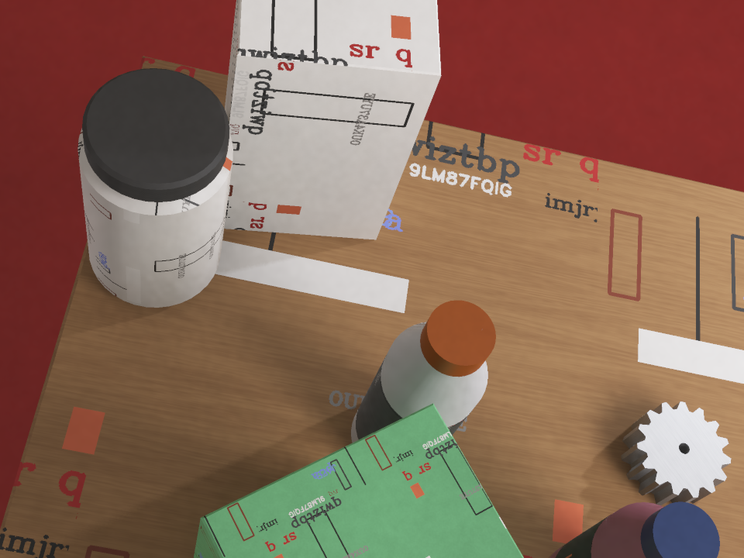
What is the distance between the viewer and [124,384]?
563 mm

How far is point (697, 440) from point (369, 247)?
211mm

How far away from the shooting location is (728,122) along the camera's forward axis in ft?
5.318

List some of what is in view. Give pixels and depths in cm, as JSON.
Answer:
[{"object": "jar", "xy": [155, 185], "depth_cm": 47.4}, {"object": "gear", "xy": [676, 454], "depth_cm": 57.9}]

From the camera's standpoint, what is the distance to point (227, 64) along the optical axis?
1.499 meters

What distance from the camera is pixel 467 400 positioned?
1.572ft

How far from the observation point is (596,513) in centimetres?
58.0

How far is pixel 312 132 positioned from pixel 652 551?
0.815 ft

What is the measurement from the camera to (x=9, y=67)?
143.3 cm

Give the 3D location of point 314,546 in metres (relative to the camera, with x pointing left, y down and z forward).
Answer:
(0.020, 0.095, 0.382)

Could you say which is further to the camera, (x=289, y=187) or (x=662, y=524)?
(x=289, y=187)

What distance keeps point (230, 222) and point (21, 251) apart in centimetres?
79.6

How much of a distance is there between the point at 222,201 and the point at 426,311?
5.97 inches

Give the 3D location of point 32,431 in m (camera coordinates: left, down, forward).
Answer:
(0.171, 0.077, 0.544)

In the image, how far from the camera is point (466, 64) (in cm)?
157.7

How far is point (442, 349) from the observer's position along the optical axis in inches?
17.70

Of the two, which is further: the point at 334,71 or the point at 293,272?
the point at 293,272

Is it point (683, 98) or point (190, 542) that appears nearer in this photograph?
point (190, 542)
